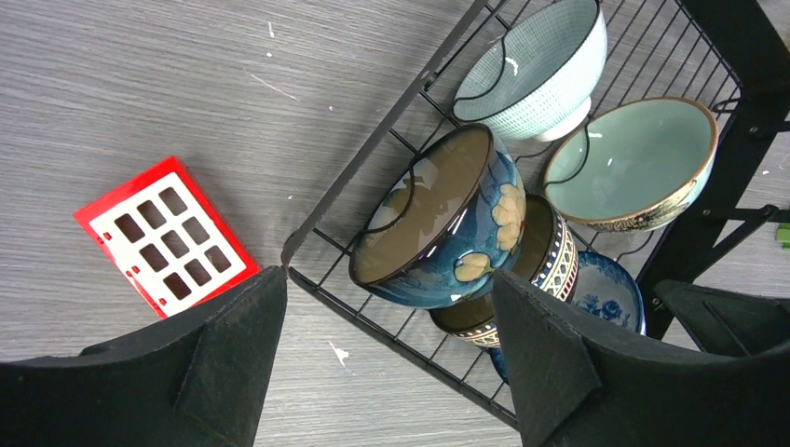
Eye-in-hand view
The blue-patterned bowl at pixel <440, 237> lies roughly 7 centimetres from the fingertips.
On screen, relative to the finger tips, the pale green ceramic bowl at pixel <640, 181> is higher.
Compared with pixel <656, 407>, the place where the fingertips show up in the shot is higher.
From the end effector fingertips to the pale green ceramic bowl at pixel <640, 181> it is 25 centimetres.
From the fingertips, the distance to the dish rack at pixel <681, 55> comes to 43 centimetres.
